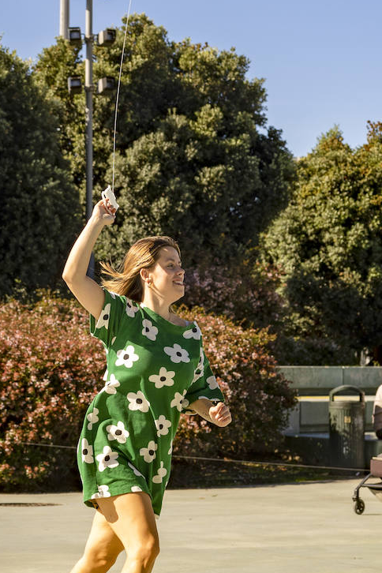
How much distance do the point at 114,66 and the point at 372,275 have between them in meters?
10.1

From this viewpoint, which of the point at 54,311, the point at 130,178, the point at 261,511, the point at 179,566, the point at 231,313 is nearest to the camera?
the point at 179,566

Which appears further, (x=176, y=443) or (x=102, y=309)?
(x=176, y=443)

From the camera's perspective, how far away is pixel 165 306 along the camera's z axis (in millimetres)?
5505

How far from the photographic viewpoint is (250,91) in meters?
37.2

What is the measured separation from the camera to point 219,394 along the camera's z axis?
5.59 meters

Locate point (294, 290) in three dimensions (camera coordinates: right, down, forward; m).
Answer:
(3.24, 0.11, 39.80)

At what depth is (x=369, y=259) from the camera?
130ft

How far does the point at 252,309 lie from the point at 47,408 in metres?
14.4

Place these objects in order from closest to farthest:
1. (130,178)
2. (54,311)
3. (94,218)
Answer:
(94,218) → (54,311) → (130,178)

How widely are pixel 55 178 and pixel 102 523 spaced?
2503 centimetres

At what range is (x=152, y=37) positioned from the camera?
35.3m

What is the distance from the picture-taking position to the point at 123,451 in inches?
206

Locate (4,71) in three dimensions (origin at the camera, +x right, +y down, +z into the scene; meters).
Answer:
(-4.24, -4.88, 28.87)

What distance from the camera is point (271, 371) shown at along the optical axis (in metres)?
15.9

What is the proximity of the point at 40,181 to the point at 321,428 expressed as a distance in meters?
12.3

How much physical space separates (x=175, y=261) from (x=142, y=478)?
0.95m

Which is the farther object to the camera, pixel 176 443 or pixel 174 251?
pixel 176 443

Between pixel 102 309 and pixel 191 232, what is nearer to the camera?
pixel 102 309

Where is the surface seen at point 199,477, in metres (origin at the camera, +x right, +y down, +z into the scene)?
(0.10, 2.21, 15.01)

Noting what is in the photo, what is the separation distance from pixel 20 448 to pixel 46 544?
12.7 ft

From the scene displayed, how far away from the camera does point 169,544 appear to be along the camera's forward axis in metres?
9.78

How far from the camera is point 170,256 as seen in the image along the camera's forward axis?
18.2 ft
